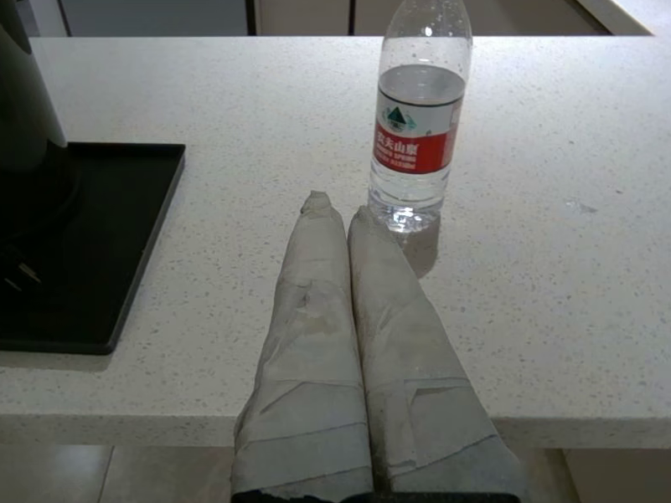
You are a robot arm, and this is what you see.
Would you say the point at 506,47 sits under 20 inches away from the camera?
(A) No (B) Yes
(A) No
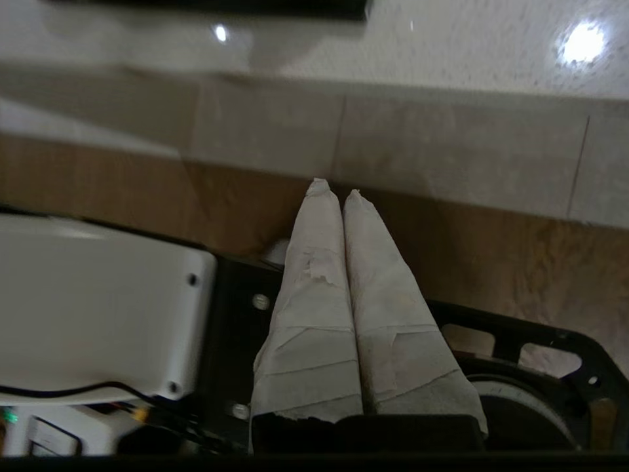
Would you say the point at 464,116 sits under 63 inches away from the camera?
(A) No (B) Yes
(B) Yes
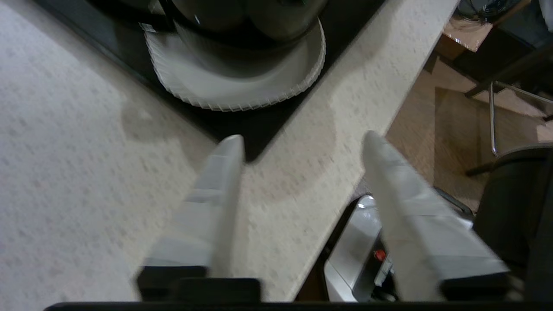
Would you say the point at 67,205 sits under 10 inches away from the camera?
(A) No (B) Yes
(B) Yes
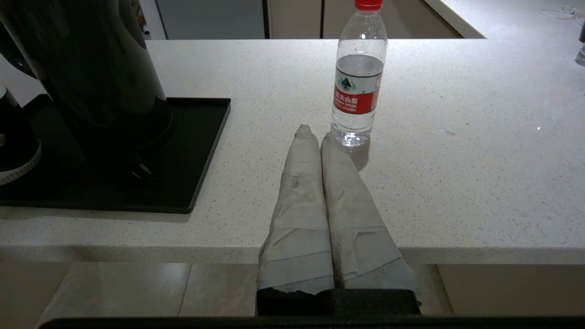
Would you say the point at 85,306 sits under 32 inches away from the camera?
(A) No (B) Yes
(A) No
